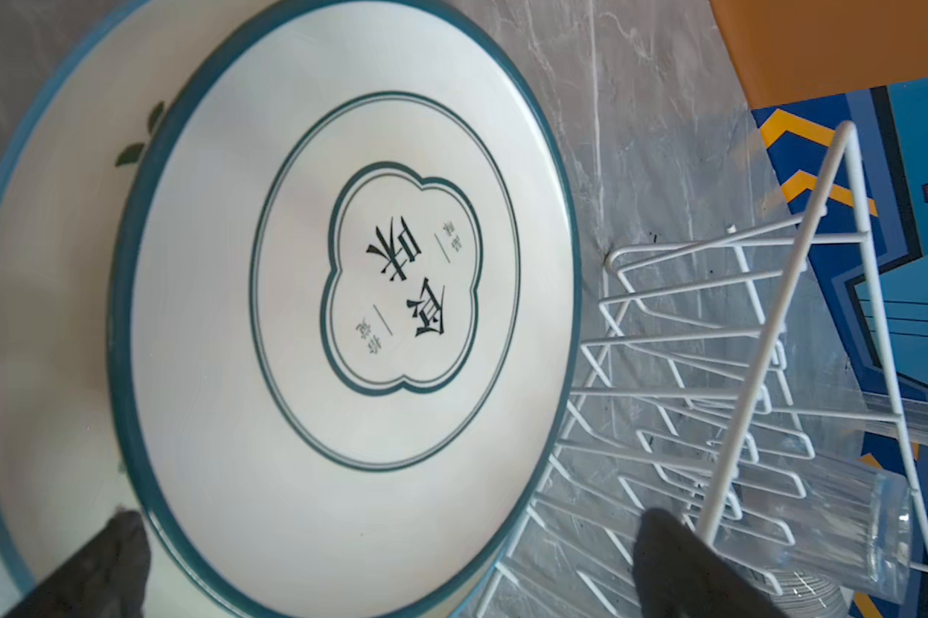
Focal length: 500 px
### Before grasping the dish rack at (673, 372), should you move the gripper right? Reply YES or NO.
YES.

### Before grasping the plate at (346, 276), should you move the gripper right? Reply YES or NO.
NO.

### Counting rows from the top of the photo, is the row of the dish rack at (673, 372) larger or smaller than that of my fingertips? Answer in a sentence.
The row number is smaller for the dish rack at (673, 372).

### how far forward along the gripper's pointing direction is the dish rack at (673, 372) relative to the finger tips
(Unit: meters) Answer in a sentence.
The approach-axis offset between the TCP and the dish rack at (673, 372) is 0.224 meters.

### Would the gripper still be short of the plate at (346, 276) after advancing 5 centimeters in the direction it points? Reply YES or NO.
YES.

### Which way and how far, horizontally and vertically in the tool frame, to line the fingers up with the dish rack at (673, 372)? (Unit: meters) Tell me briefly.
It's 0.206 meters right and 0.147 meters down.

